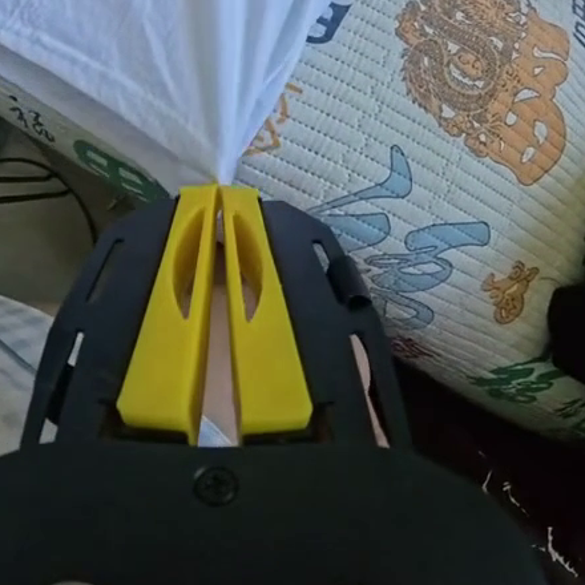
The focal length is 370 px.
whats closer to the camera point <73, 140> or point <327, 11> point <327, 11>
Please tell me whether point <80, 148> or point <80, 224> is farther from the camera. point <80, 224>
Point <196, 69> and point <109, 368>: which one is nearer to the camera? point <109, 368>
